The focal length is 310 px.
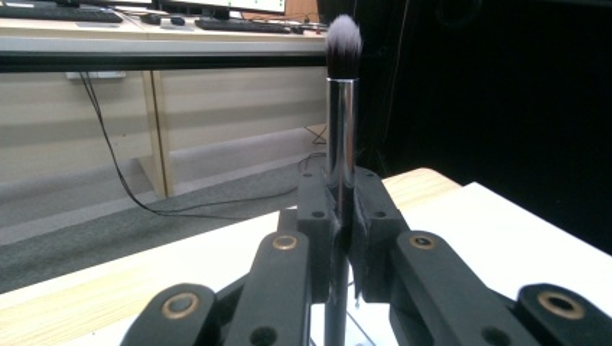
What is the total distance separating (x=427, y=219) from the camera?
1.516 ft

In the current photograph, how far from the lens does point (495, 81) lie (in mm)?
1032

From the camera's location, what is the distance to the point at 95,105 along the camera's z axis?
1.079 m

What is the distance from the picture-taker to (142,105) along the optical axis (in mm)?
1204

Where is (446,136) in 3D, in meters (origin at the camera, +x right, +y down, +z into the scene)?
(0.555, -0.146, 1.237)

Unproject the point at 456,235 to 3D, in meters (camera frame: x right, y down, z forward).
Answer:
(0.211, 0.088, 0.437)

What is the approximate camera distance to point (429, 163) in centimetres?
133.1

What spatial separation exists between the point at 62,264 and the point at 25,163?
1.232 ft

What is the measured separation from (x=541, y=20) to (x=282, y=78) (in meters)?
1.030

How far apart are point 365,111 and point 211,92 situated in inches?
27.08

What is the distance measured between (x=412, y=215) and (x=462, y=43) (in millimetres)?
935

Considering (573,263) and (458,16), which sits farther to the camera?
(458,16)

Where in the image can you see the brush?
(341,130)

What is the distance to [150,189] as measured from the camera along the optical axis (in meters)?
1.519

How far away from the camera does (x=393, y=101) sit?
1391mm

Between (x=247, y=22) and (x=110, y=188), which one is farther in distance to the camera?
(x=247, y=22)

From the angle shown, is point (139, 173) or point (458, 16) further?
point (139, 173)

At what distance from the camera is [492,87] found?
3.429 ft
